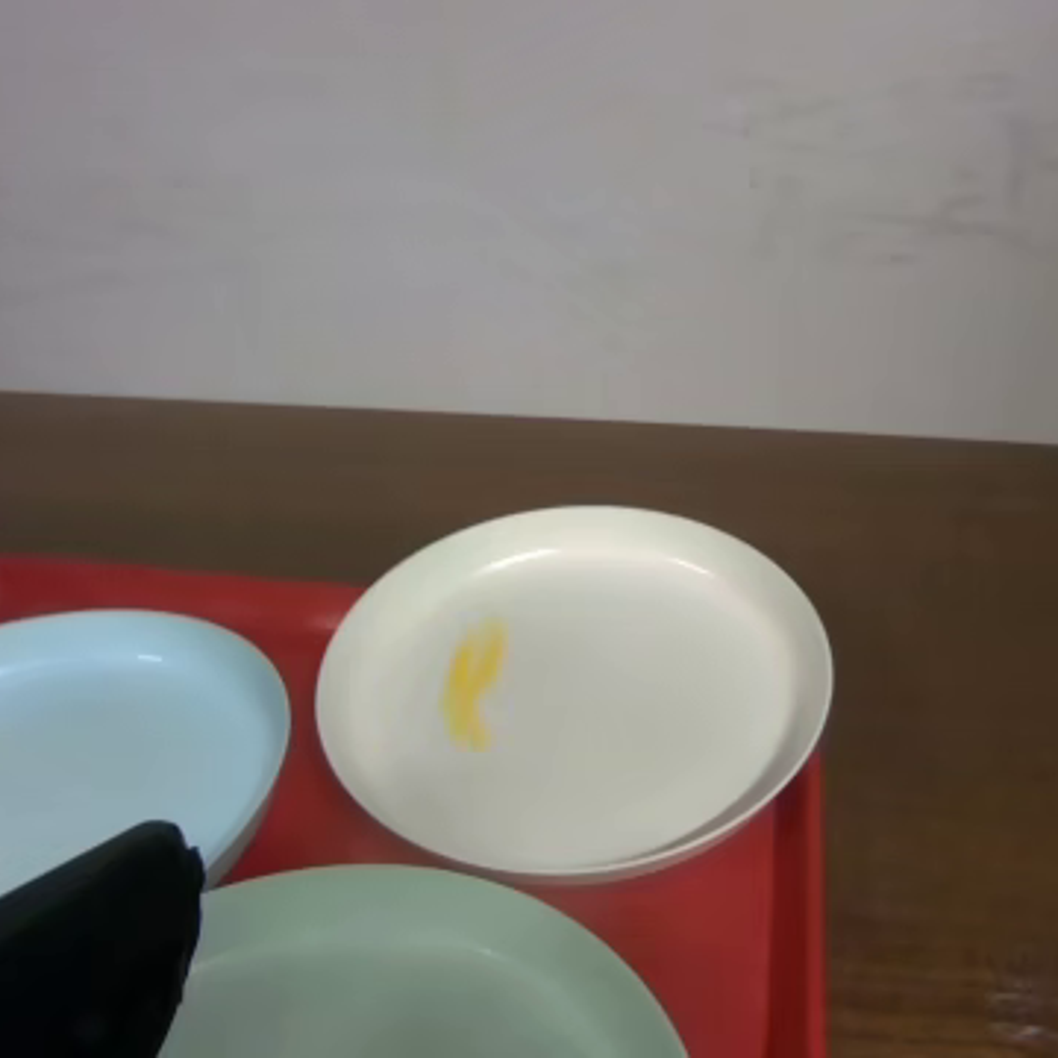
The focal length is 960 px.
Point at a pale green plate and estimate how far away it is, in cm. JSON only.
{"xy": [365, 959], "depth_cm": 26.8}
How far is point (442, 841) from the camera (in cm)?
30.4
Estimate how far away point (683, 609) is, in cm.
40.2
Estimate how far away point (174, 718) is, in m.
0.358
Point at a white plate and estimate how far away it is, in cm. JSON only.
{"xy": [574, 762], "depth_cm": 33.7}
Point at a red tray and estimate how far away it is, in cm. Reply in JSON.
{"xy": [709, 924], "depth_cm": 28.3}
